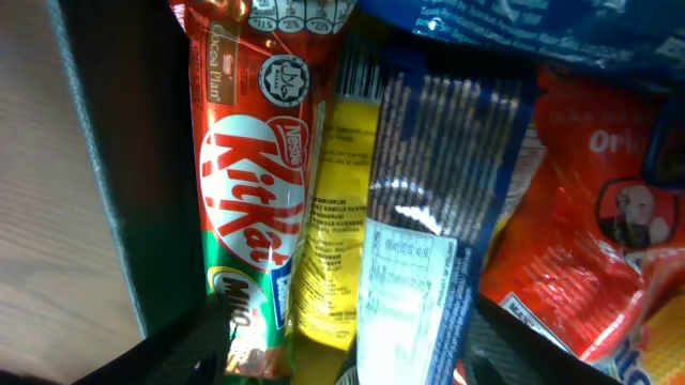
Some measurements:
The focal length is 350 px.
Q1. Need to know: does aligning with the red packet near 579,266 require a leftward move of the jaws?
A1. No.

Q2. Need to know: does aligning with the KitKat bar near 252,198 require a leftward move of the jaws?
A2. Yes.

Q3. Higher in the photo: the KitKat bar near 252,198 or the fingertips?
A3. The KitKat bar near 252,198.

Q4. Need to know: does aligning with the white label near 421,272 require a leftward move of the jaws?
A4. No.

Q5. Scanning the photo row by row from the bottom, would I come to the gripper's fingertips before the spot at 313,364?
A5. No.

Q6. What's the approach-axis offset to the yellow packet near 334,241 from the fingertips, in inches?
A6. 0.4 inches.

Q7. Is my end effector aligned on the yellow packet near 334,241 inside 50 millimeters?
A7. Yes.

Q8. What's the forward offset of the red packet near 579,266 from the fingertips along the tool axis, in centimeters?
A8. 0.6 centimeters.

